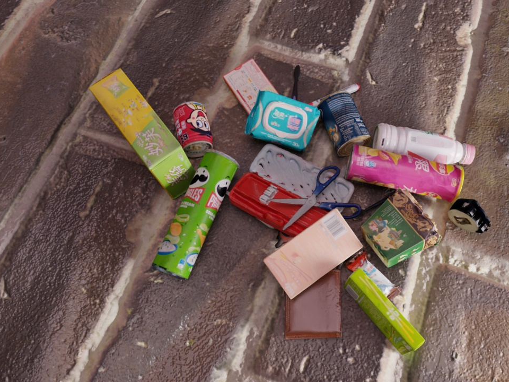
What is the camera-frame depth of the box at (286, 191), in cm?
92.2
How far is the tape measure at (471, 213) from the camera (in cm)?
91.0
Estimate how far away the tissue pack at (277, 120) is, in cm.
96.1
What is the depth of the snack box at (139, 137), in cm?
91.0
